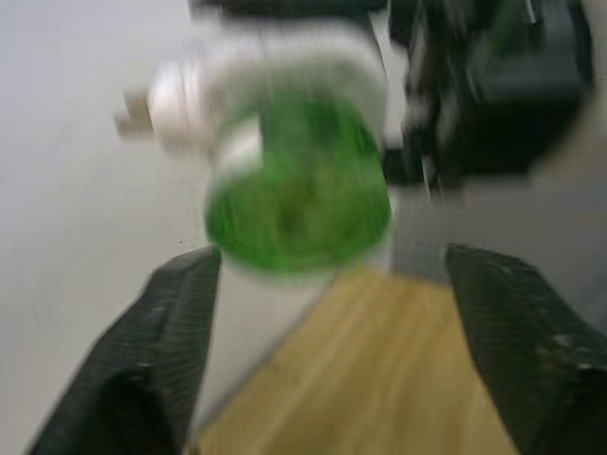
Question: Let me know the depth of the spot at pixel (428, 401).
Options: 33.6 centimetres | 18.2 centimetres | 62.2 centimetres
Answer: 33.6 centimetres

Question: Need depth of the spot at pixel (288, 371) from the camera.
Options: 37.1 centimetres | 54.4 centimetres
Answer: 37.1 centimetres

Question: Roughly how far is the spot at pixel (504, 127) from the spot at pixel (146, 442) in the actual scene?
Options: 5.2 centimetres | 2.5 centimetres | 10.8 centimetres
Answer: 10.8 centimetres

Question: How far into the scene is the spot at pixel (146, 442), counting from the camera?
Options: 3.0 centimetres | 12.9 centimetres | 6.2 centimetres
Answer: 6.2 centimetres

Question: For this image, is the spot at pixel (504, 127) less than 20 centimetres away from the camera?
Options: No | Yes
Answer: Yes

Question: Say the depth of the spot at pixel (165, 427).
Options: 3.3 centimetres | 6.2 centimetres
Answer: 6.2 centimetres

